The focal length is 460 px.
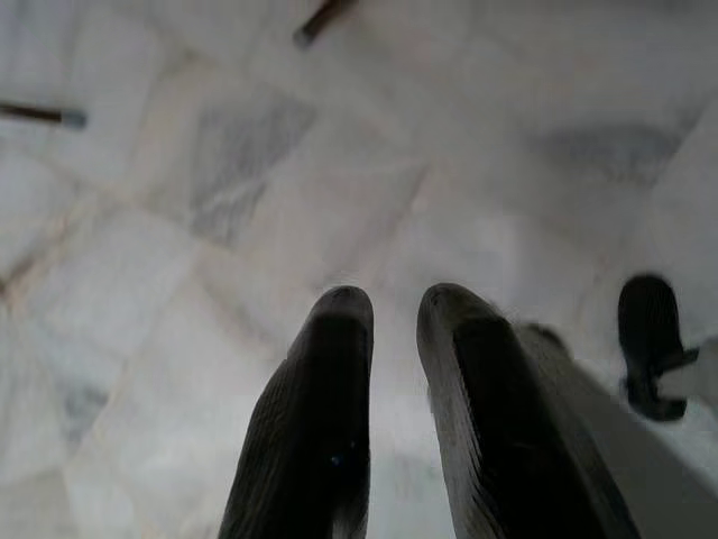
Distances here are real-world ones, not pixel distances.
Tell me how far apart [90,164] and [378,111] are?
509mm

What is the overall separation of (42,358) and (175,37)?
597mm

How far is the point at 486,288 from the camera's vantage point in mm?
660

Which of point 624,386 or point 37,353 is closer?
point 624,386

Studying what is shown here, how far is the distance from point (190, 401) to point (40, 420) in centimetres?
28.2

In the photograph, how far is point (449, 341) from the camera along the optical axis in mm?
70

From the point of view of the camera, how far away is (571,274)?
2.109ft

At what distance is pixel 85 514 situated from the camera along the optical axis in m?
0.771

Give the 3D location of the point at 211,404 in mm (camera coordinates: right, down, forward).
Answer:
(-240, 218, 723)

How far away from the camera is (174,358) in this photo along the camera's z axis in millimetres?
731

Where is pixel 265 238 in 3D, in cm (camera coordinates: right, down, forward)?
(-14.9, -4.4, 70.2)

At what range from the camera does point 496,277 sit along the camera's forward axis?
658 mm

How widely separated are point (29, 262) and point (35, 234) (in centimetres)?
5.0

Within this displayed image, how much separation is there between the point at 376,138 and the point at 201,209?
0.969ft

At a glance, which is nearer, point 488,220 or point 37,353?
point 488,220

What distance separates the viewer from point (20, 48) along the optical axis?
833mm

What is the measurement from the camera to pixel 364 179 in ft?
2.234

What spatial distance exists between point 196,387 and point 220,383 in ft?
0.136

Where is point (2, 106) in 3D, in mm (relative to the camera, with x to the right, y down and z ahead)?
(-594, -267, 751)

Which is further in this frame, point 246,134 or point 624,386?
point 246,134

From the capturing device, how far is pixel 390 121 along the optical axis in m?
0.678
